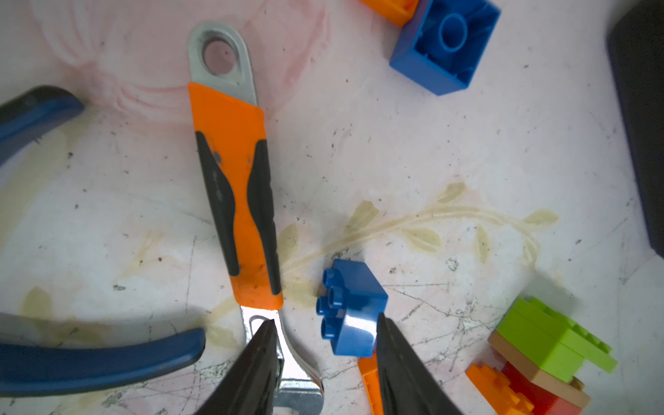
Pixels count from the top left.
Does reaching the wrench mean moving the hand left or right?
left

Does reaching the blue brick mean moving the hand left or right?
right

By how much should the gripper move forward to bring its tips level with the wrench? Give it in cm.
about 2.9 centimeters

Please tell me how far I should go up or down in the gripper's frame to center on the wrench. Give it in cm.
5.1 centimeters up

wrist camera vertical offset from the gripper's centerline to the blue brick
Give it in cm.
0.5 centimeters up

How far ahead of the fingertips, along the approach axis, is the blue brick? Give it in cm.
about 1.3 centimeters

